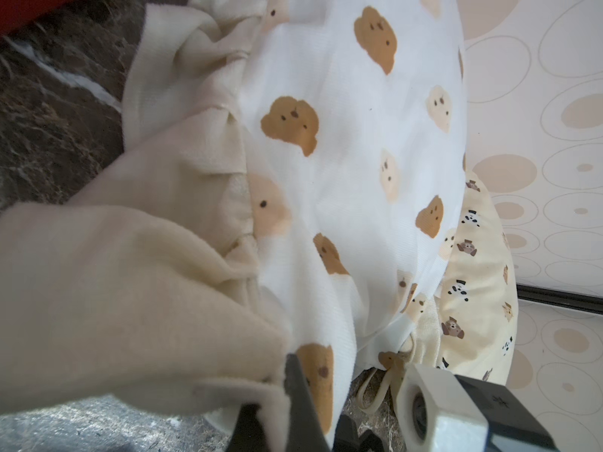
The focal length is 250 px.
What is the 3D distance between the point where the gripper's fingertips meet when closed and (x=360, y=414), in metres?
0.36

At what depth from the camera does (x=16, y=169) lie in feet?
0.40

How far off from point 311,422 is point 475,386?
103mm

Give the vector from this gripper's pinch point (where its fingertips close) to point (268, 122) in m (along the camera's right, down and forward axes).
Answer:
(-0.009, -0.105, 0.047)

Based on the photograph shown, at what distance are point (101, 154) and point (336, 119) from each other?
0.15 meters

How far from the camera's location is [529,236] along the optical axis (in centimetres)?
69.5

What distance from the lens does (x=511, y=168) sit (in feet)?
1.88

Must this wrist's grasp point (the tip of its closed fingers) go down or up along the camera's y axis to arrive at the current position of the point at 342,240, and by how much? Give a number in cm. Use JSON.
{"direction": "up", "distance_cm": 4.0}

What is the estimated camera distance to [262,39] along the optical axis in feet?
0.47

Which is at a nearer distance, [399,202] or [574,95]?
[399,202]

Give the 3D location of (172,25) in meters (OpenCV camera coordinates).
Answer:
(-0.078, -0.114, 0.144)

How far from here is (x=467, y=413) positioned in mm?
109

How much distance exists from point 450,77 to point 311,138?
0.562 ft

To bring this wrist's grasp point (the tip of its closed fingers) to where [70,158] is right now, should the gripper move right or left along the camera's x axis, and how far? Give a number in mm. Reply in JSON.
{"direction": "left", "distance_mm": 128}

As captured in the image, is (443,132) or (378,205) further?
(443,132)

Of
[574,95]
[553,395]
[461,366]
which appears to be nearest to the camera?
[461,366]

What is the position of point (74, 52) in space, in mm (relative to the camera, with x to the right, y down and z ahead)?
(-135, -97, 136)

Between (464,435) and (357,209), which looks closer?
(464,435)

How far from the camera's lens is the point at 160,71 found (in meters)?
0.15

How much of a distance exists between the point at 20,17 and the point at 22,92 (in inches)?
1.40

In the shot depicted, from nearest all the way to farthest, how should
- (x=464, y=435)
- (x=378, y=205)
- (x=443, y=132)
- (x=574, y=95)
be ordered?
1. (x=464, y=435)
2. (x=378, y=205)
3. (x=443, y=132)
4. (x=574, y=95)

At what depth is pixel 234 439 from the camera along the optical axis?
0.06 meters

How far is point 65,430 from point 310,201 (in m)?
0.20

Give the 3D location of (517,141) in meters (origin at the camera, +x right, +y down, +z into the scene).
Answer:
(0.405, -0.151, 0.525)

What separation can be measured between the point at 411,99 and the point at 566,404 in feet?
2.88

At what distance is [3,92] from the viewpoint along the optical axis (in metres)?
0.12

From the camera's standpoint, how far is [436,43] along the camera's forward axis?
0.23 m
